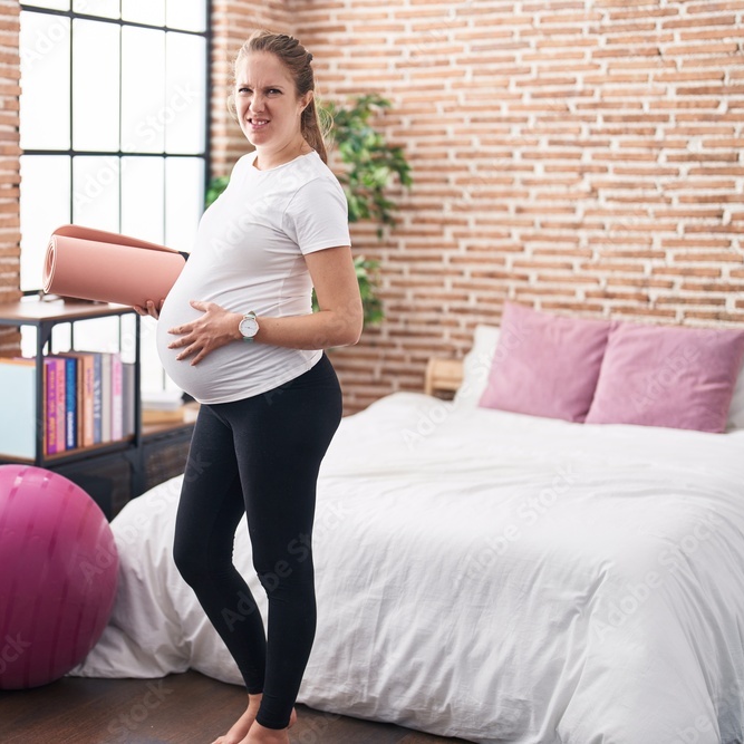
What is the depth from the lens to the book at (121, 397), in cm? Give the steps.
Edges: (117, 354), (116, 440)
Physical size across the view ≈ 29.4 cm
Size in the image = √((117 − 116)² + (440 − 354)²) = 86 px
Focal length ≈ 1170 px
Distance from the camera = focal length × physical size ÷ size in the image = 1170 × 29.4 ÷ 86 = 400.0 cm
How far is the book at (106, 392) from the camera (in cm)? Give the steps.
Edges: (105, 352), (107, 442)
Physical size across the view ≈ 30.1 cm
Size in the image = √((107 − 105)² + (442 − 352)²) = 90 px
Distance from the camera = focal length × physical size ÷ size in the image = 1170 × 30.1 ÷ 90 = 391.3 cm
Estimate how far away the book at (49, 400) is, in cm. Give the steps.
Edges: (49, 358), (51, 454)
Physical size across the view ≈ 30.5 cm
Size in the image = √((51 − 49)² + (454 − 358)²) = 96 px
Distance from the camera = focal length × physical size ÷ size in the image = 1170 × 30.5 ÷ 96 = 371.7 cm
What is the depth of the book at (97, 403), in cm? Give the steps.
Edges: (97, 352), (97, 443)
Physical size across the view ≈ 30.0 cm
Size in the image = 443 − 352 = 91 px
Distance from the camera = focal length × physical size ÷ size in the image = 1170 × 30.0 ÷ 91 = 385.7 cm
